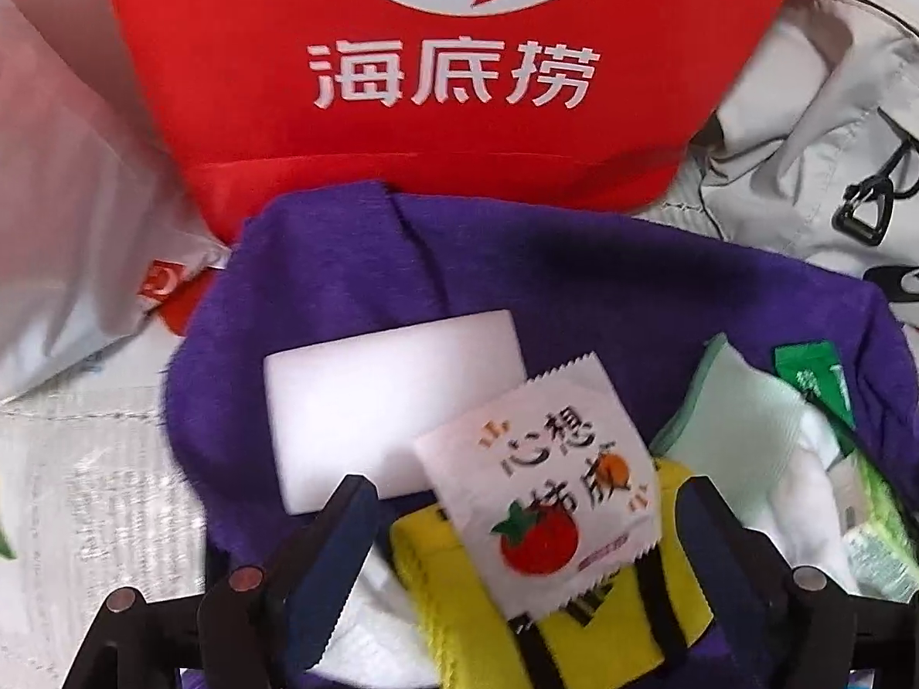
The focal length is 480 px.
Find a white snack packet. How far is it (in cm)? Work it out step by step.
Location: (545, 482)
Endpoints: (502, 396), (599, 581)
Span in pixels = √((599 − 502)² + (581 − 396)²) = 209 px
True span ≈ 6.2 cm
Distance = focal length × true span ÷ span in pixels = 480 × 6.2 ÷ 209 = 14.2 cm
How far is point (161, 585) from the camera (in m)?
0.13
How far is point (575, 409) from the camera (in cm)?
14.3
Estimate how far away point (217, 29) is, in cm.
9.4
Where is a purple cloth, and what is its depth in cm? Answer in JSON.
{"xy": [356, 259], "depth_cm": 16.8}
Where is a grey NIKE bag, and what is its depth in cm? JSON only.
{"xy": [850, 151], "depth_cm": 17.6}
